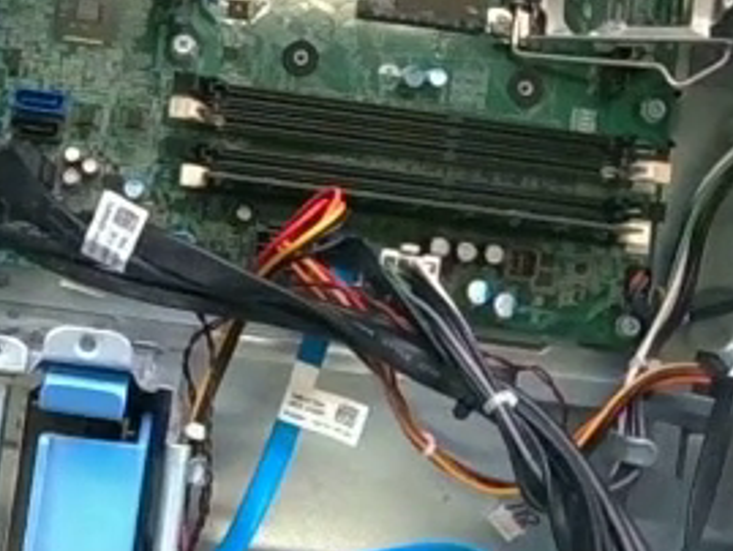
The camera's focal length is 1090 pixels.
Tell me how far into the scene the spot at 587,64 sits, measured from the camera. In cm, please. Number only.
37.1
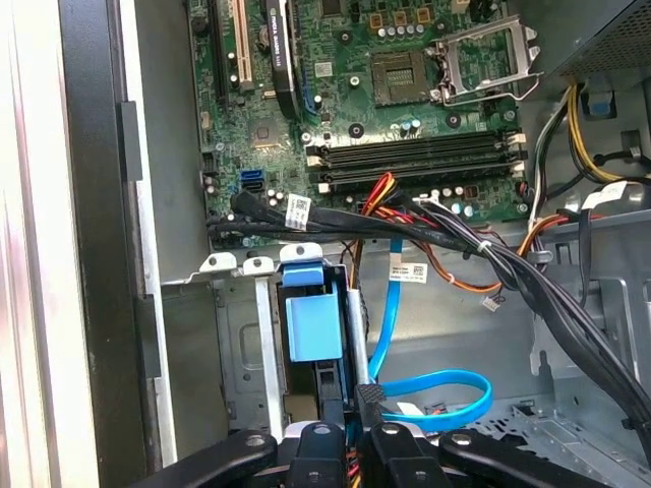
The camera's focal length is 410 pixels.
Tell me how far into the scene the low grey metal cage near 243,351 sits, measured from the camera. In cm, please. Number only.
31.6
